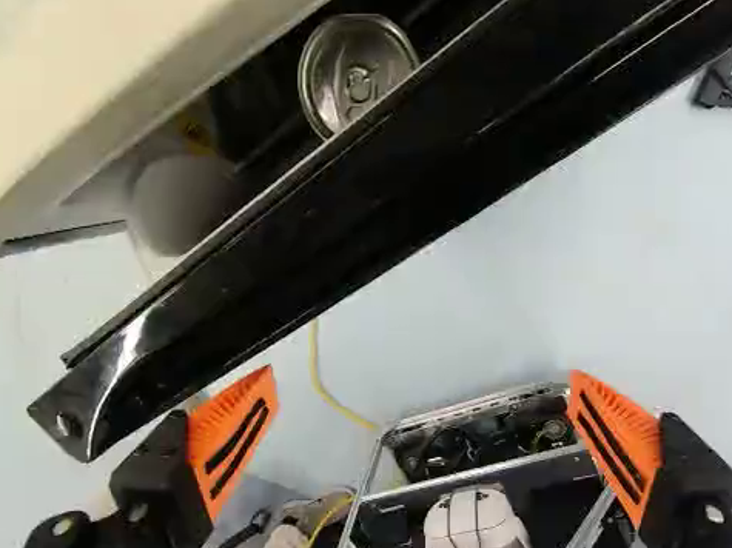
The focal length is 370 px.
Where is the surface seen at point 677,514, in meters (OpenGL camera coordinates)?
(0.091, -0.071, -0.090)

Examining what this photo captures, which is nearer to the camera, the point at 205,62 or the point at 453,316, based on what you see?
the point at 205,62

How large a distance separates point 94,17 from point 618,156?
0.914 m

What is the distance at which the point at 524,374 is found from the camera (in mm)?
929

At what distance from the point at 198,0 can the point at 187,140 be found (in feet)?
0.628

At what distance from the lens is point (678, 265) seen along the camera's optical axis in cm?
76.8

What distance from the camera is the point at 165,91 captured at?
0.120 m

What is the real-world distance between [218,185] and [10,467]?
200.5cm

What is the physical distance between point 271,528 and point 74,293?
97.9 cm

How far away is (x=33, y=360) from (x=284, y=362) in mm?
892

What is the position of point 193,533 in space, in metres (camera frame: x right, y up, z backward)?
(-0.055, -0.083, -0.121)

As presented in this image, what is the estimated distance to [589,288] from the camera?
83.2 cm

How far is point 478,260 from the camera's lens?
881mm

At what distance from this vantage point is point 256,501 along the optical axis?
4.301ft

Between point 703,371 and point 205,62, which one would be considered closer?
point 205,62

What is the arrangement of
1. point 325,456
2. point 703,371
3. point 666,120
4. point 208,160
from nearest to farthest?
point 208,160
point 666,120
point 703,371
point 325,456

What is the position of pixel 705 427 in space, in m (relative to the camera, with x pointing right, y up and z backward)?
(0.921, -0.417, -0.844)

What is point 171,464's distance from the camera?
12.1cm

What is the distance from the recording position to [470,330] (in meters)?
0.936

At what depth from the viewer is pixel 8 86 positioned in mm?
123

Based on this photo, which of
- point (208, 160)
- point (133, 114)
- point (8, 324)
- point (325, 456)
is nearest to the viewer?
point (133, 114)

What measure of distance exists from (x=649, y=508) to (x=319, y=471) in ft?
4.152

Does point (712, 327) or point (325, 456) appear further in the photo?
point (325, 456)
